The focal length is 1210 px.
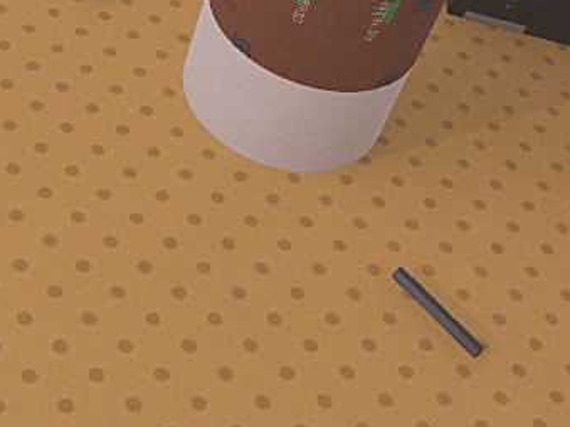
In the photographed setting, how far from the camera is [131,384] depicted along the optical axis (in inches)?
13.76

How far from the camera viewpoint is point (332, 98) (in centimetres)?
39.7

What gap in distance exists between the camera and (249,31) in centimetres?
38.7

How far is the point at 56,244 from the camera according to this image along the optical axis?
0.37m

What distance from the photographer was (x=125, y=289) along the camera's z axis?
370mm

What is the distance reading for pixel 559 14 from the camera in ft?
1.65

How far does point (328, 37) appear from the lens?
1.236 feet

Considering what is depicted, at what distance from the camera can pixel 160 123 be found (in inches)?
16.51

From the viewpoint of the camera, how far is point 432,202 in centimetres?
43.3

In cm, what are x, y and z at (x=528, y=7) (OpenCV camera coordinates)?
(9.9, -8.4, 50.1)
